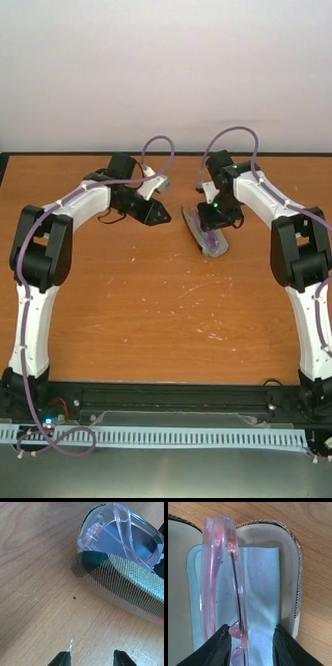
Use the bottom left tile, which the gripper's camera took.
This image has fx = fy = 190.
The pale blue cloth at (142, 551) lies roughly 8.9 cm from the fingertips.
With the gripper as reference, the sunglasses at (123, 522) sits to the right.
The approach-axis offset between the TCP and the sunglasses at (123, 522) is 6.9 cm.
